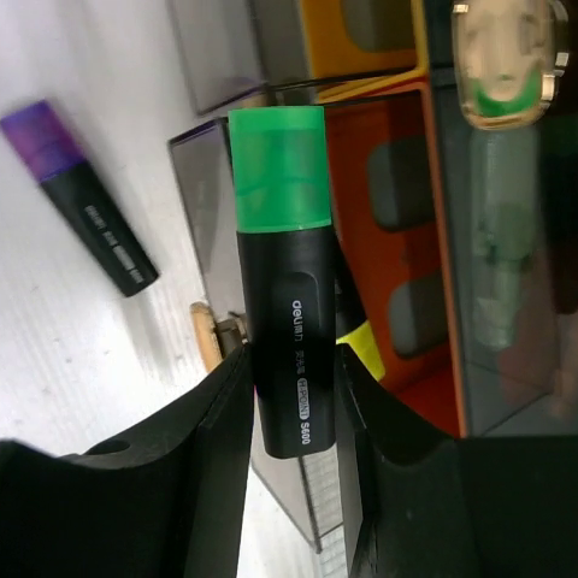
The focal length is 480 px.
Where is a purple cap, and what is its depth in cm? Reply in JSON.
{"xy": [37, 135], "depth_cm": 22.3}
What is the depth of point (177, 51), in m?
0.262
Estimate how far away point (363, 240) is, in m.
0.242
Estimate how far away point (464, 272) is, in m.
0.175
